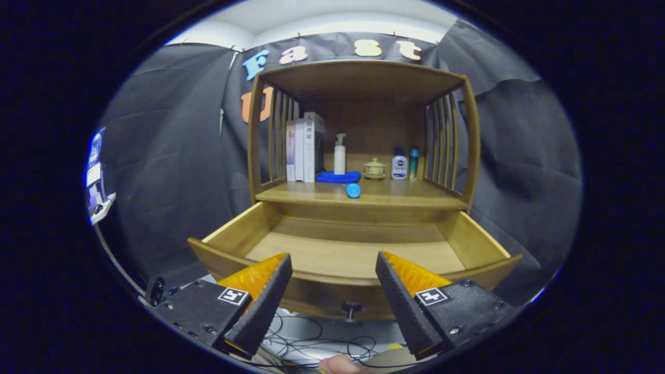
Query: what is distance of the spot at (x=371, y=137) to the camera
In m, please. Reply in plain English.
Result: Roughly 0.627 m.
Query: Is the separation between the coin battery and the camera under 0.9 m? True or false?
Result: I don't see the coin battery anywhere in the frame.
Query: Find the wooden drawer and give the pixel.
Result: (x=470, y=241)
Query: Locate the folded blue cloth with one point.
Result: (x=338, y=177)
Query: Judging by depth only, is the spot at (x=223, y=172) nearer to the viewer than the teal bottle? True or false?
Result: False
